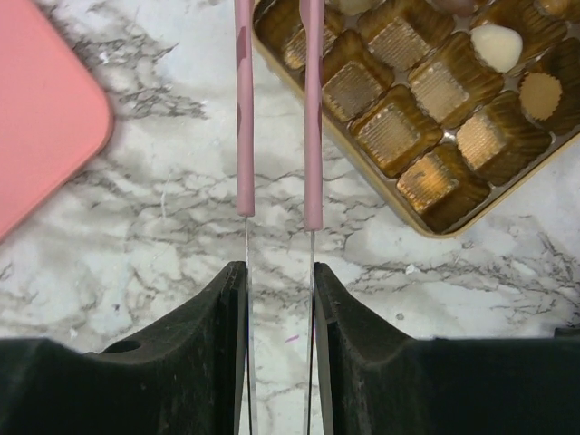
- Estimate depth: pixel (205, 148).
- The range from the camera to pixel (205, 148) is 29.8 centimetres.
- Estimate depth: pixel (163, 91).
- The range from the camera to pixel (163, 91) is 29.7 centimetres.
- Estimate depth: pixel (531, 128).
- The range from the camera to pixel (531, 128) is 22.9 centimetres.
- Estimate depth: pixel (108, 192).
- The range from the camera to pixel (108, 192) is 31.0 centimetres.
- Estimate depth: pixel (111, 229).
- The range from the camera to pixel (111, 229) is 31.4 centimetres.
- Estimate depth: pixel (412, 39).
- The range from the camera to pixel (412, 39) is 26.1 centimetres.
